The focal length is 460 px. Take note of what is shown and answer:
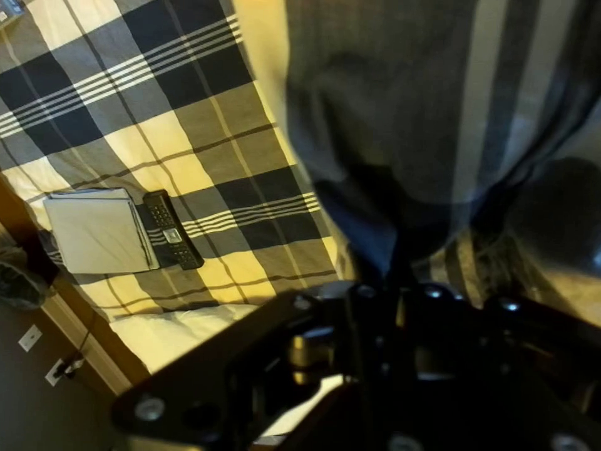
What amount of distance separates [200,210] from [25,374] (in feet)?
5.738

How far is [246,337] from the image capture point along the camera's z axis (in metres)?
0.106

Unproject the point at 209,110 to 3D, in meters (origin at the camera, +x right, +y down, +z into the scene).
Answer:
(-0.156, -0.196, 0.780)

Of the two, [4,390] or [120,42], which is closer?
[120,42]

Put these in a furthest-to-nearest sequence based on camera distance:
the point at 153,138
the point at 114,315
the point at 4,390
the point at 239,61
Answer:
the point at 4,390 > the point at 114,315 > the point at 153,138 > the point at 239,61

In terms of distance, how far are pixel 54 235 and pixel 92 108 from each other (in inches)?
13.85

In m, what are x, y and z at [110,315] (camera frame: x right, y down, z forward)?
(-0.481, 0.227, 1.146)

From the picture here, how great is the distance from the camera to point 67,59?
778 millimetres

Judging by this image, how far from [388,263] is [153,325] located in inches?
41.58

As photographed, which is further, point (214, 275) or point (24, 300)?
point (24, 300)

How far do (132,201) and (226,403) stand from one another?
3.007ft

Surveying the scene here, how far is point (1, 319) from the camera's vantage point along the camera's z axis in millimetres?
2055

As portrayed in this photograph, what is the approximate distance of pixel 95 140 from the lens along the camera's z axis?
861 mm

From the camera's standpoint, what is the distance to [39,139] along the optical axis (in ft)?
2.901

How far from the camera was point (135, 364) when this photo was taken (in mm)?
2559

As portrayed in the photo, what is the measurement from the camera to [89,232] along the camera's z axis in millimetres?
990

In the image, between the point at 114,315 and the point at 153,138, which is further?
the point at 114,315

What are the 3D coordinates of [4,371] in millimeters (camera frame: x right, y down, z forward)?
(-1320, 651, 2002)

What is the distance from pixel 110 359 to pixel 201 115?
2.228 meters

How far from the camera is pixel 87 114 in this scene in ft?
2.726

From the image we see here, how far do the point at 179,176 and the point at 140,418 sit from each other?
834 millimetres

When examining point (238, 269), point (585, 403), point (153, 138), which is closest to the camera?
point (585, 403)

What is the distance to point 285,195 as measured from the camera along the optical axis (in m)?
0.856
